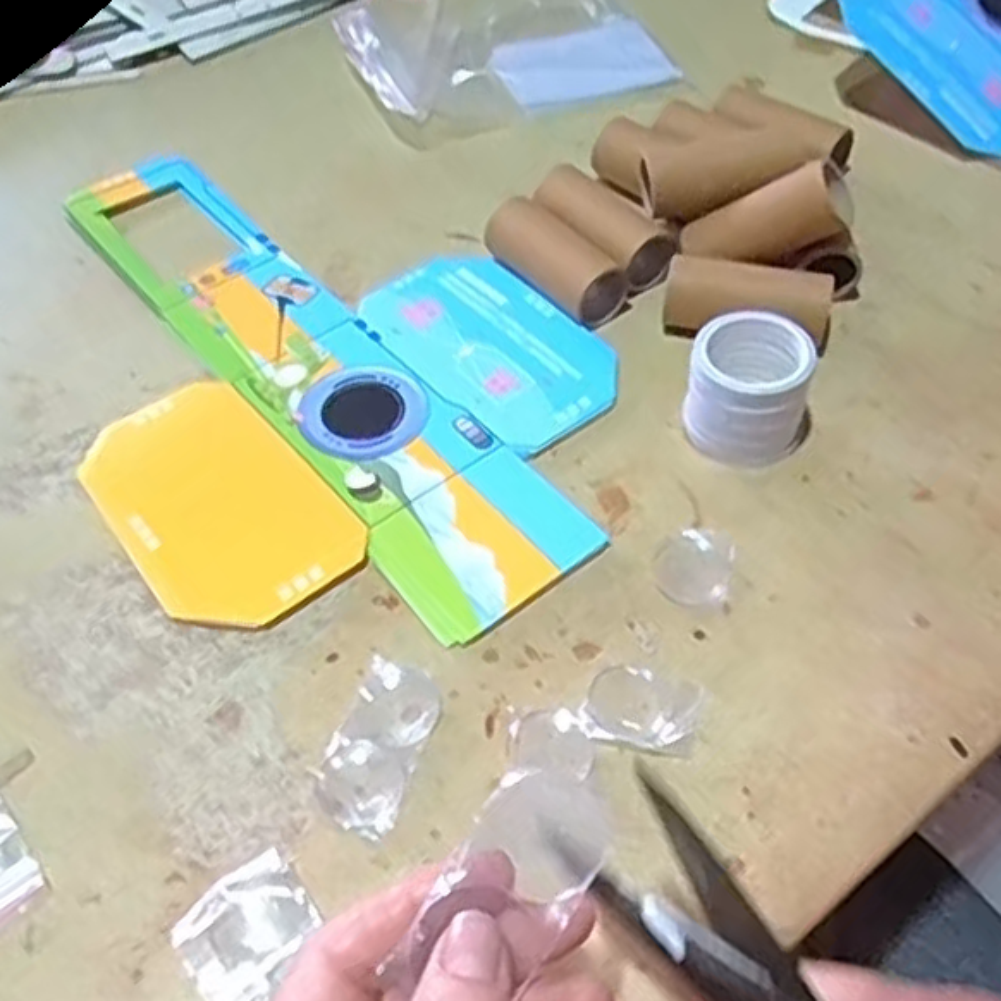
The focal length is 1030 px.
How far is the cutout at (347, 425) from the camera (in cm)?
47.2
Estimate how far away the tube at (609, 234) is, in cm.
50.4
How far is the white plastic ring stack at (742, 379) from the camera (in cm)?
42.1
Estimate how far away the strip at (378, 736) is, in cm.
35.4
